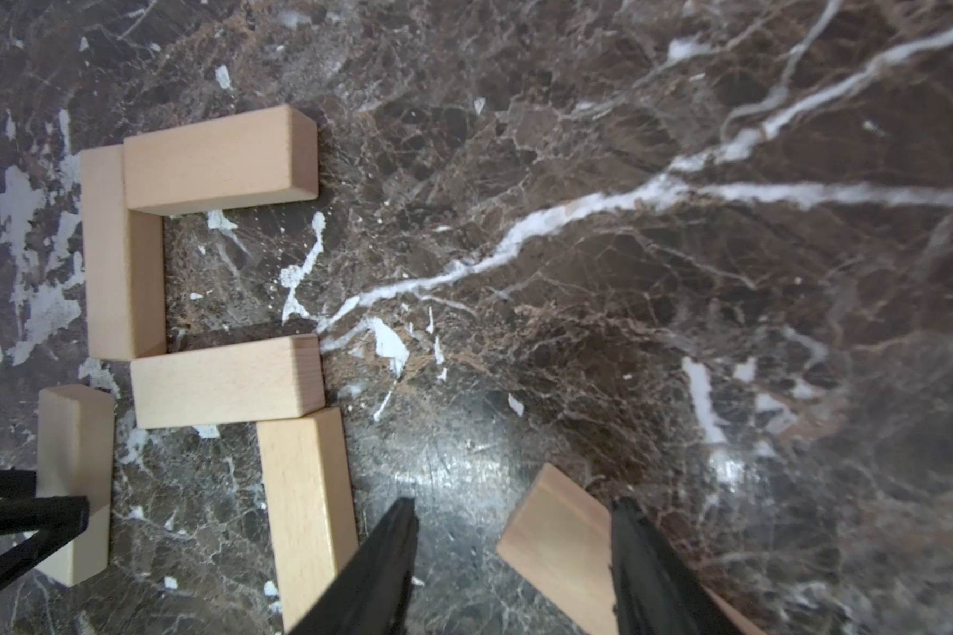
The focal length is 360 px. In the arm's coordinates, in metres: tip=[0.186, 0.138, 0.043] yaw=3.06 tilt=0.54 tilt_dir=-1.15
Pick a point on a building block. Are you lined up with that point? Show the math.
Building block: at (125, 300)
Spot straight below the gripper: (532, 481)
Offset right in the image ≈ -0.183 m
Offset up in the image ≈ 0.056 m
Image right, in the arm's axes = (cos(yaw), sin(yaw)) = (cos(3.06), sin(3.06)) = (-0.997, 0.082)
Image up, in the arm's axes = (-sin(yaw), cos(yaw)) = (-0.082, -0.997)
Move = offset right × image right + offset up × image up = -0.183 × (-0.997, 0.082) + 0.056 × (-0.082, -0.997) = (0.178, -0.071) m
Target = tip + move = (0.186, 0.138) + (0.178, -0.071) = (0.364, 0.067) m
Length of the move = √(0.178² + (-0.071)²) = 0.192 m
Lined up (within 0.02 m)? 0.192 ≥ 0.02, so no
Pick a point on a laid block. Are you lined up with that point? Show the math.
Laid block: at (240, 160)
Spot straight below the gripper: (532, 481)
Offset right in the image ≈ -0.113 m
Offset up in the image ≈ 0.105 m
Image right, in the arm's axes = (cos(yaw), sin(yaw)) = (cos(3.06), sin(3.06)) = (-0.997, 0.082)
Image up, in the arm's axes = (-sin(yaw), cos(yaw)) = (-0.082, -0.997)
Move = offset right × image right + offset up × image up = -0.113 × (-0.997, 0.082) + 0.105 × (-0.082, -0.997) = (0.104, -0.114) m
Target = tip + move = (0.186, 0.138) + (0.104, -0.114) = (0.290, 0.024) m
Length of the move = √(0.104² + (-0.114)²) = 0.154 m
Lined up (within 0.02 m)? 0.154 ≥ 0.02, so no
